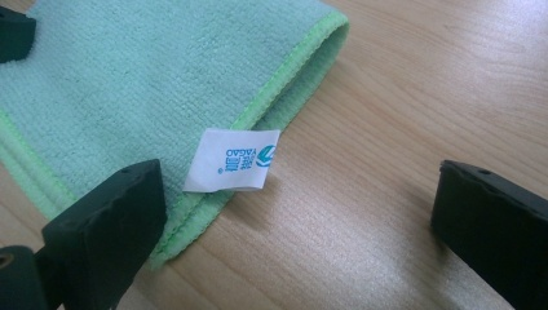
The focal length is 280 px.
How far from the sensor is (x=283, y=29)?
0.327 ft

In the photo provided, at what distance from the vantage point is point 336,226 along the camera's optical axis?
0.315 ft

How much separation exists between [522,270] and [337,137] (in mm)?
67

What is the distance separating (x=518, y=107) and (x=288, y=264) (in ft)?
0.378

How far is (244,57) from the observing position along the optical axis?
0.103 metres

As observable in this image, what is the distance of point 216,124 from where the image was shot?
8.9 cm

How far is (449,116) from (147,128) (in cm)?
11.6

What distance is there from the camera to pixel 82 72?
4.00 inches

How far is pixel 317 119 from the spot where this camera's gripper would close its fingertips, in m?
0.023

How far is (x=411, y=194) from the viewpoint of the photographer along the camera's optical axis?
10.1 centimetres

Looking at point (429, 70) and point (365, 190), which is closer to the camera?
point (365, 190)

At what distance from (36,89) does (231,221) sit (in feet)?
0.288

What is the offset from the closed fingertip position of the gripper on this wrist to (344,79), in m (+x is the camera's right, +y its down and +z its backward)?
(0.023, -0.040, -0.014)

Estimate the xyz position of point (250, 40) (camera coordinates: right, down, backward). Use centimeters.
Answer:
(-0.9, -4.2, -10.3)

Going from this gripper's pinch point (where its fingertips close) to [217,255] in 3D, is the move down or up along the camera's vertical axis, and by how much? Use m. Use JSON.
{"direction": "down", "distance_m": 0.027}

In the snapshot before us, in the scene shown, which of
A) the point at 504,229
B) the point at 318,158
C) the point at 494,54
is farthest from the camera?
the point at 494,54

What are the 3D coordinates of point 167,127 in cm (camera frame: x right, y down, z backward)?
(-3.4, -0.9, -9.1)

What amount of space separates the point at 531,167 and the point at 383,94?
0.060 meters

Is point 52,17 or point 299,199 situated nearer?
point 299,199

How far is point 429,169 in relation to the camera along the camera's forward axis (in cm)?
10.5

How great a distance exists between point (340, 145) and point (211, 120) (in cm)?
5.1

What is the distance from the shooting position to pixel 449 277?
88 mm

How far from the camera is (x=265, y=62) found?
0.101 metres

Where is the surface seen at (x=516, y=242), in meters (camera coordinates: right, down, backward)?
(0.053, 0.019, -0.061)

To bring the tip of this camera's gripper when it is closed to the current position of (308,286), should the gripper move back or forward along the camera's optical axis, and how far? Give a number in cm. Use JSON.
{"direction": "back", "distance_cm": 2.4}

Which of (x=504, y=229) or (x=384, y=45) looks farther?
(x=384, y=45)

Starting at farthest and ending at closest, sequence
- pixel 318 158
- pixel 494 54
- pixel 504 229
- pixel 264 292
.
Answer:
pixel 494 54, pixel 318 158, pixel 264 292, pixel 504 229
